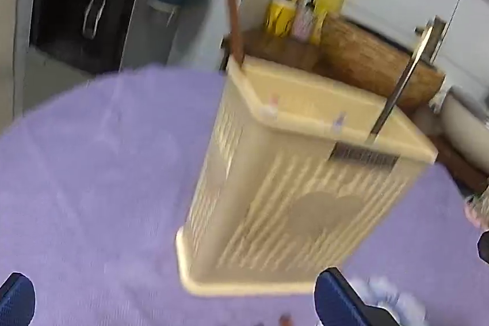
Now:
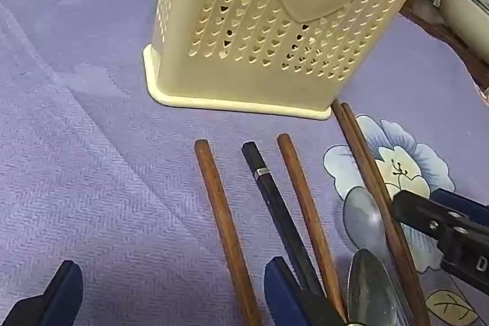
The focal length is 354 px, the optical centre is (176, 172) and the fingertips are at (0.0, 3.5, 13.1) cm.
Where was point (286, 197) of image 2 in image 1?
out of view
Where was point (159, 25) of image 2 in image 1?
[191, 222]
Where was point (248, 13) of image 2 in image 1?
[266, 238]
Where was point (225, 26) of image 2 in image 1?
[247, 247]
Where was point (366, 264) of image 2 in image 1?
out of view
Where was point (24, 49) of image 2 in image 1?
[74, 230]
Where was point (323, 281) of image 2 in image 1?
out of view
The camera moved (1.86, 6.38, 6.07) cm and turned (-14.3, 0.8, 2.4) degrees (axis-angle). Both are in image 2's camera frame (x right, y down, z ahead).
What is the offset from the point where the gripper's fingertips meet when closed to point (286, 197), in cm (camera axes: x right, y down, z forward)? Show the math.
In image 1: out of view, so can't triangulate
Depth ≈ 18.4 cm
Right of the camera ≈ 5.9 cm
Down from the camera ≈ 1.3 cm
Offset = (right, down, depth) - fingertips = (5.9, 1.3, 18.4) - (0.0, 3.5, 13.1) = (5.9, -2.2, 5.3) cm
Between the fingers? no
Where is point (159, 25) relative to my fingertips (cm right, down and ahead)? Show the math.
In image 1: (191, 222)
Lens distortion: too large to triangulate
Depth ≈ 19.9 cm
Right of the camera ≈ -1.0 cm
Down from the camera ≈ -8.8 cm
Offset = (right, down, depth) - fingertips = (-1.0, -8.8, 19.9) - (0.0, 3.5, 13.1) = (-1.0, -12.3, 6.8) cm
Between the fingers? no
